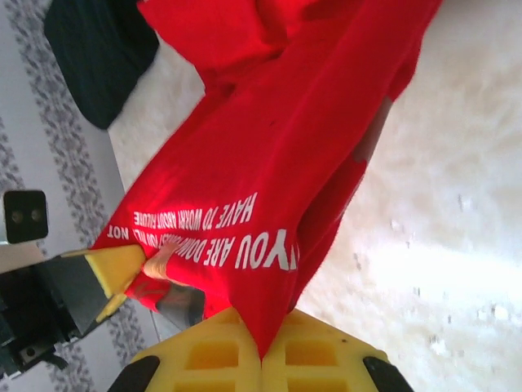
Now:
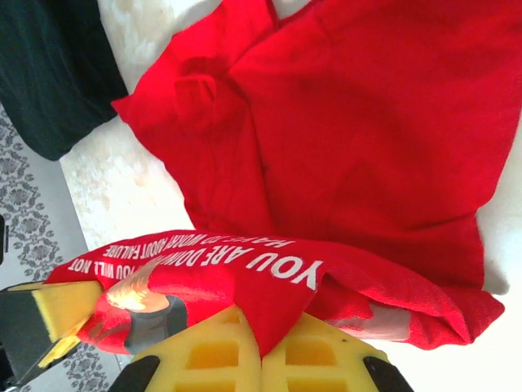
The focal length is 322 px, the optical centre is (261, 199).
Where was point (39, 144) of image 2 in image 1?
[92, 112]
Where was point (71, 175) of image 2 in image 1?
[118, 148]
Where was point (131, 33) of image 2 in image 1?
out of view
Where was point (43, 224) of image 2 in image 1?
[95, 198]
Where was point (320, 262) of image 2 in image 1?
on the gripper
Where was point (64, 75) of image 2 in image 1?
[110, 31]
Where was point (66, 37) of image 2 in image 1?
out of view
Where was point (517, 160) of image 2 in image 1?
out of view
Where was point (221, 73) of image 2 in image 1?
out of view
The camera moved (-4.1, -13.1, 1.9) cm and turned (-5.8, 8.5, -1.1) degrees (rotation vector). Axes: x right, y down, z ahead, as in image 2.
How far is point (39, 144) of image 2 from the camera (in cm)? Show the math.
Match in image 1: (92, 112)
Lens distortion: small
Corrected for the turn = (92, 112) rotated by (5.8, -8.5, 1.1) degrees = (20, 61)
Parallax in y = 61 - 144 = -83 px
Pixels from centre = 61 - 199 = -138 px
Depth = (focal length * move down - pixels from centre * move ahead) / parallax = (322 * (-13.1) - (-138) * 1.9) / (-83) = (-4218.2 - (-262.2)) / (-83) = -3956 / (-83) = 47.7 cm
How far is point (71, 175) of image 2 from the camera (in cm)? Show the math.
Match in image 1: (118, 148)
Lens distortion: small
Corrected for the turn = (118, 148) rotated by (5.8, -8.5, 1.1) degrees = (53, 104)
Parallax in y = 104 - 175 = -71 px
Pixels from centre = 104 - 199 = -95 px
Depth = (focal length * move down - pixels from centre * move ahead) / parallax = (322 * (-13.1) - (-95) * 1.9) / (-71) = (-4218.2 - (-180.5)) / (-71) = -4037.7 / (-71) = 56.9 cm
